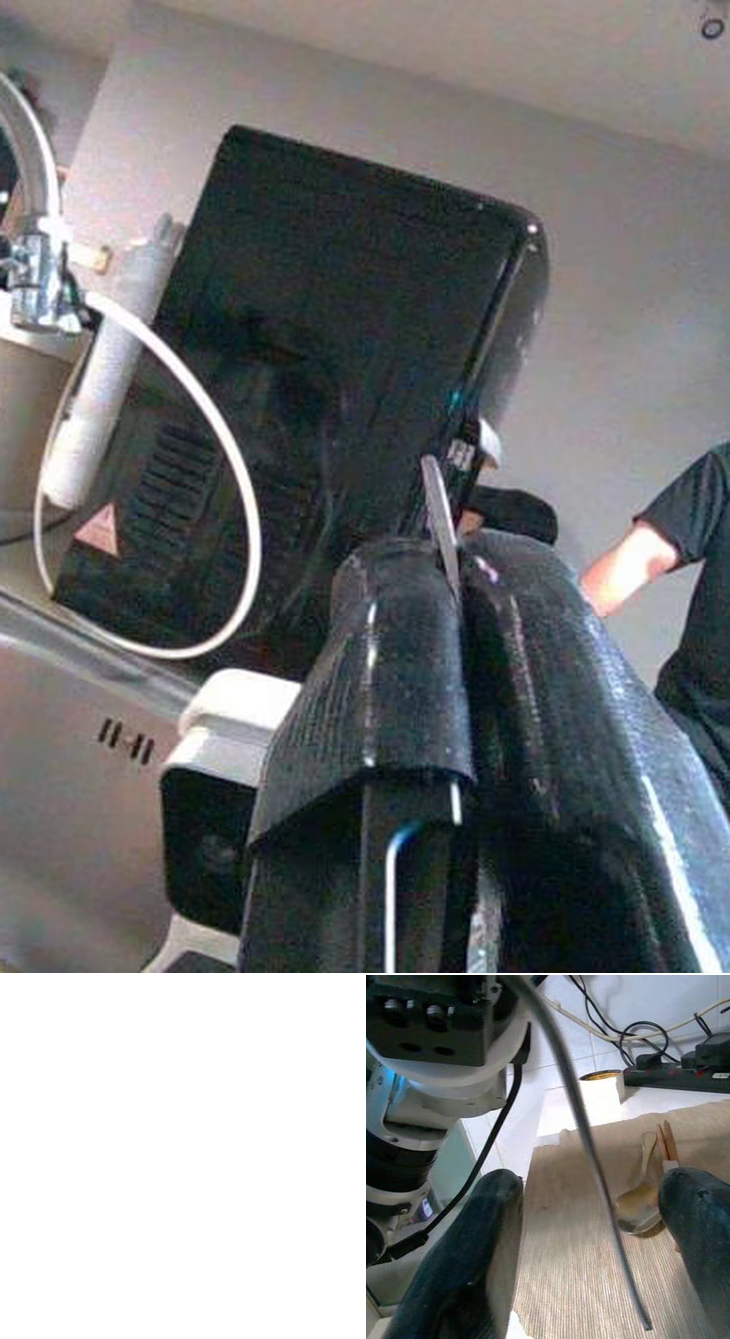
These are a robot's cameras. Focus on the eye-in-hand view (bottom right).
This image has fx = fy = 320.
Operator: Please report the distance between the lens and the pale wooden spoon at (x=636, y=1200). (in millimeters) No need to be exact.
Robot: 253 millimeters
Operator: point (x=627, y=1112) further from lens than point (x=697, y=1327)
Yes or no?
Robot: yes
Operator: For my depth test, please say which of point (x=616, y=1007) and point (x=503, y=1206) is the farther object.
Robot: point (x=616, y=1007)
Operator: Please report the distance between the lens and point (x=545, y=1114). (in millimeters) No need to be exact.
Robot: 579 millimeters
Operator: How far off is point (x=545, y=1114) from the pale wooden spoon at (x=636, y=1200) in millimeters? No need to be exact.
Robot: 354 millimeters
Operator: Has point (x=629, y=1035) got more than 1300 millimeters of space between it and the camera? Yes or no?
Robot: no
